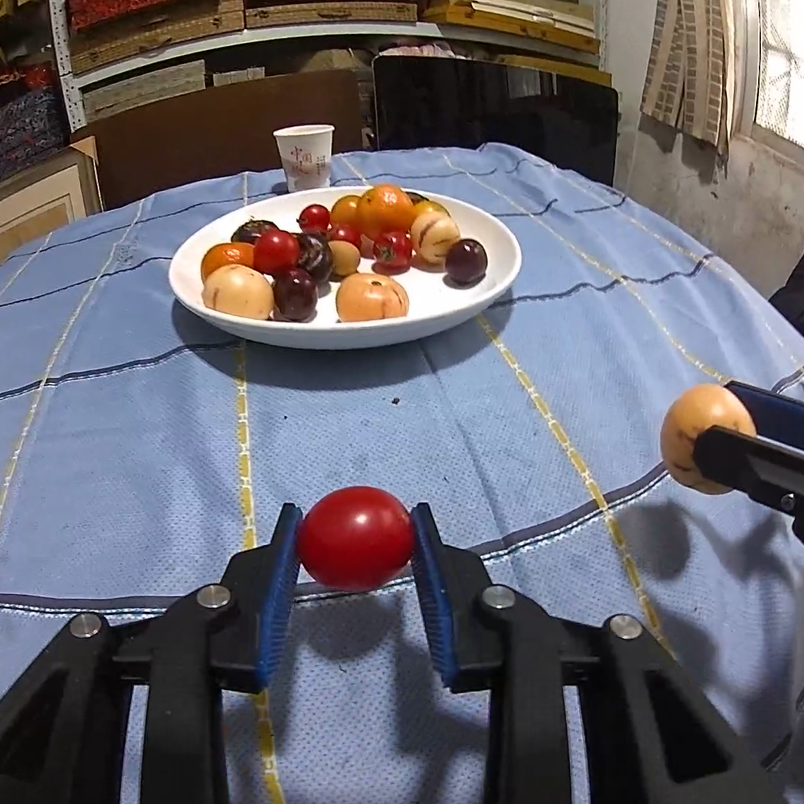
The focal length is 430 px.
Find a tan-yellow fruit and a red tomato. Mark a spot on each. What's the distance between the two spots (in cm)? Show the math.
Tan-yellow fruit: at (705, 407), depth ~ 11.2 cm
Red tomato: at (354, 541), depth ~ 10.2 cm
Difference in the image plane ~ 12.7 cm
Depth difference = 11.2 - 10.2 = 1.0 cm
Straight-line distance = sqrt(difference in the image plane**2 + depth difference**2) = sqrt(12.7**2 + 1.0**2) = 12.7 cm
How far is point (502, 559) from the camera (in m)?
0.161
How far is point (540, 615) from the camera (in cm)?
7.1
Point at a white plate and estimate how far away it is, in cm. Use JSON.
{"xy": [439, 312], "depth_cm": 21.2}
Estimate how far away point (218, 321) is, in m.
0.226
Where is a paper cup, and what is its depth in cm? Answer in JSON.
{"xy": [304, 146], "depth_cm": 42.8}
